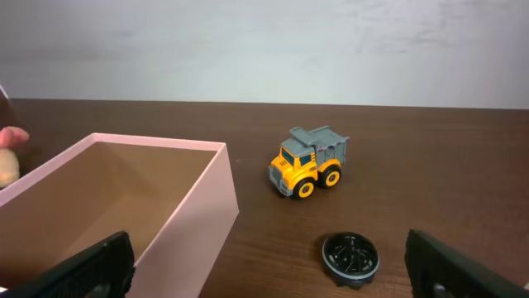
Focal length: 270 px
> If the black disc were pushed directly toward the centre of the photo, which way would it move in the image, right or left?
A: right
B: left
B
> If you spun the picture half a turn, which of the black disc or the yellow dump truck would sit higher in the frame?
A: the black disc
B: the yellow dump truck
A
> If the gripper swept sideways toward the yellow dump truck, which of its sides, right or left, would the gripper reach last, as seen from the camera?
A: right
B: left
A
